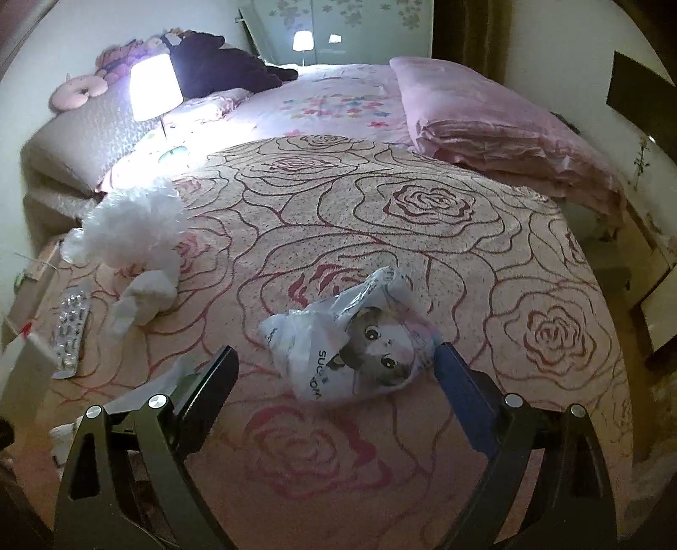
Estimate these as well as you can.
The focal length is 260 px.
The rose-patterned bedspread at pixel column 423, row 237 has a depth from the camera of 18cm.
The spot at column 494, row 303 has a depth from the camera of 15cm.
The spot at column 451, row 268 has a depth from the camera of 17cm.
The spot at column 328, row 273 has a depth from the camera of 17cm.
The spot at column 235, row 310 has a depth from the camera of 15cm.
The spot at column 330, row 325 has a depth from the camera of 10cm.
